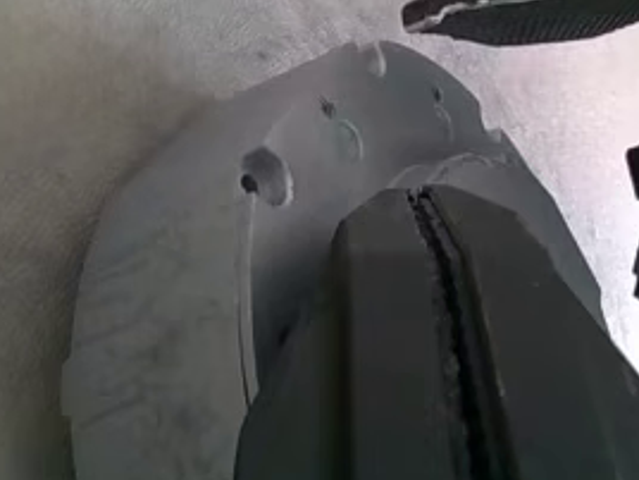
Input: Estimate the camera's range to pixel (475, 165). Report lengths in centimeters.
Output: about 14.1 cm
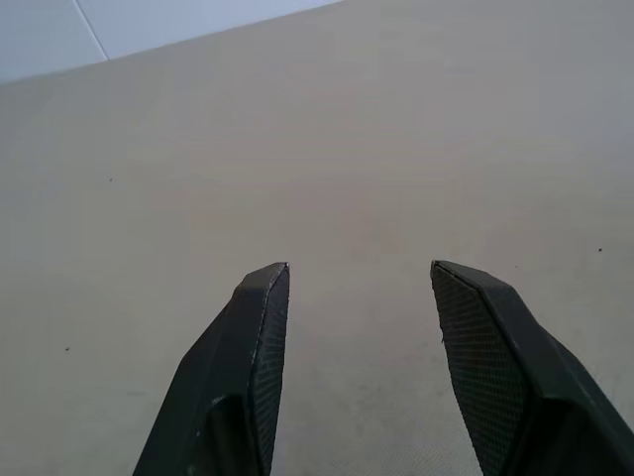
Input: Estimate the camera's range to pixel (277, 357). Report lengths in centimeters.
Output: about 8.1 cm
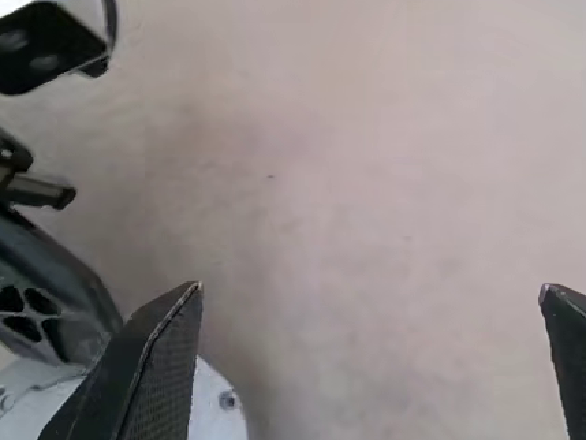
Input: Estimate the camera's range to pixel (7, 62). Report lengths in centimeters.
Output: about 15.2 cm
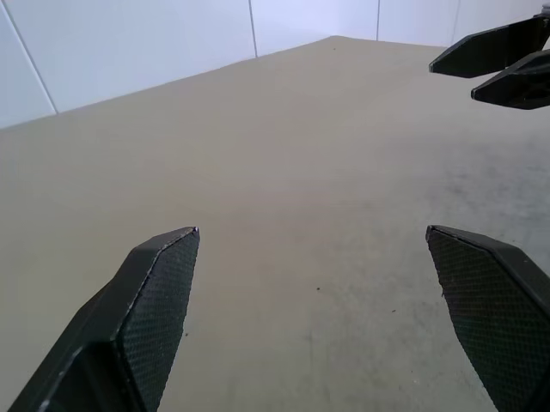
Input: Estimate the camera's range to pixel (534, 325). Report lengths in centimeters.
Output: about 6.2 cm
